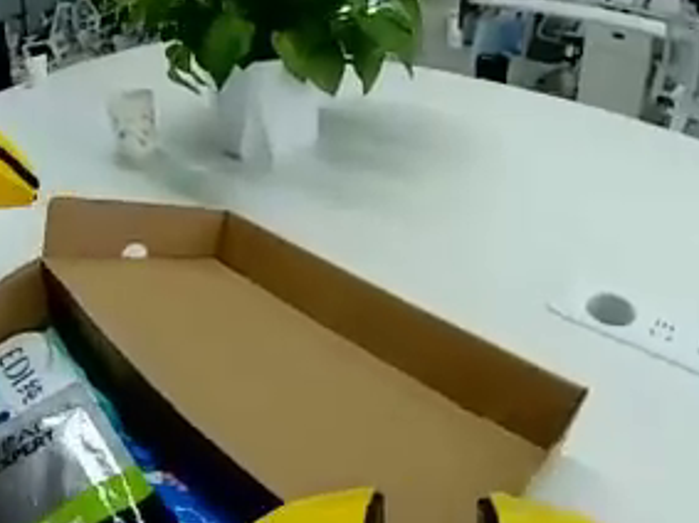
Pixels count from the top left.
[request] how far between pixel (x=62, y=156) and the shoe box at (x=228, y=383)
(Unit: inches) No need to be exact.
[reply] 25 inches
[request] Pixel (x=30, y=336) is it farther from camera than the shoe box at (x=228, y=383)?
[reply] yes
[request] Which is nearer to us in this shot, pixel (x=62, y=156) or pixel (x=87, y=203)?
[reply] pixel (x=87, y=203)
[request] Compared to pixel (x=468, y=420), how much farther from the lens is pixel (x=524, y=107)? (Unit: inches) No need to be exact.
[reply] 22 inches
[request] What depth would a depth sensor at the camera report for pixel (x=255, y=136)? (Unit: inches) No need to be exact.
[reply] 24 inches
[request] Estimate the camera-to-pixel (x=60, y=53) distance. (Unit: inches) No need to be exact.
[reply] 165 inches
